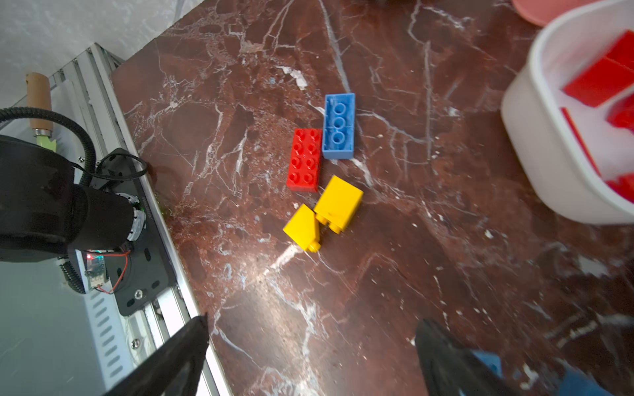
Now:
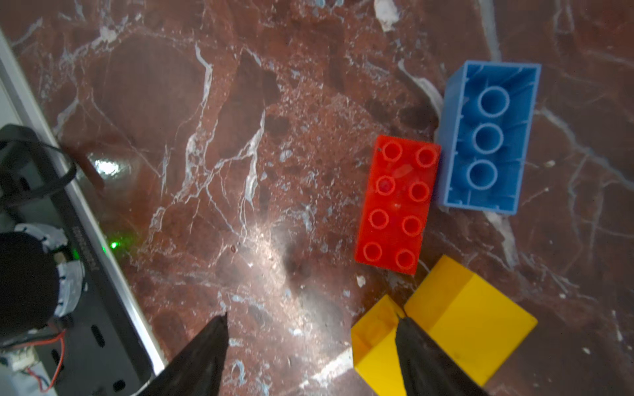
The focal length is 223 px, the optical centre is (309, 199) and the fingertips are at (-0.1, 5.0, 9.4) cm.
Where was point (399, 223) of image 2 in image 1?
[303, 162]
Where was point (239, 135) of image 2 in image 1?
[234, 141]
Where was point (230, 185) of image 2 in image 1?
[228, 165]
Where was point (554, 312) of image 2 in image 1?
[394, 206]
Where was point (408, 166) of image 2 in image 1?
[307, 138]
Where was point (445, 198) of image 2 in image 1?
[323, 148]
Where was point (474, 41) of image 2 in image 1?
[340, 89]
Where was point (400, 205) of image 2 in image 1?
[303, 154]
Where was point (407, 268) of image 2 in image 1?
[309, 182]
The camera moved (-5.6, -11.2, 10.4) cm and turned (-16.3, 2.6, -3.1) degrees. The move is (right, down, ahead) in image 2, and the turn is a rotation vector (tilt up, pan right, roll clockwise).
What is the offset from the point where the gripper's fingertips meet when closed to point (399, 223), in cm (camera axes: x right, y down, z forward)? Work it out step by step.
In image 1: (303, 162)
Lens distortion: small
Corrected for the turn = (303, 162) rotated by (16.3, -2.6, 3.1) degrees = (296, 91)
Disparity in y = 91 − 223 = -132 px
Pixels from centre = 91 − 199 = -108 px
Depth = (focal length × move down − pixels from centre × move ahead) ÷ disparity = (223 × (-11.2) − (-108) × 10.4) ÷ (-132) = (-2497.6 − (-1123.2)) ÷ (-132) = -1374.4 ÷ (-132) = 10.4 cm
Right of the camera = (x − centre x) × depth ÷ focal length = (399 − 309) × 10.4 ÷ 223 = 4.2 cm
Down from the camera = (y − centre y) × depth ÷ focal length = (223 − 199) × 10.4 ÷ 223 = 1.1 cm
From the fingertips = (right, down, depth) − fingertips = (4.2, 1.1, 10.4) − (-0.1, 5.0, 9.4) = (4.3, -3.9, 1.0) cm
Between the fingers? no
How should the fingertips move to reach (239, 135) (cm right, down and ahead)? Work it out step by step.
In image 1: (234, 141)
Lens distortion: small
Corrected for the turn = (234, 141) rotated by (16.3, -2.6, 3.1) degrees = (217, 59)
Disparity in y = 59 − 135 = -76 px
Pixels from centre = 59 − 199 = -140 px
Depth = (focal length × move down − pixels from centre × move ahead) ÷ disparity = (223 × (-11.2) − (-140) × 10.4) ÷ (-76) = (-2497.6 − (-1456)) ÷ (-76) = -1041.6 ÷ (-76) = 13.7 cm
Right of the camera ≈ -4.3 cm
Down from the camera ≈ -3.7 cm
From the fingertips = (right, down, depth) − fingertips = (-4.3, -3.7, 13.7) − (-0.1, 5.0, 9.4) = (-4.2, -8.7, 4.3) cm
Between the fingers? no
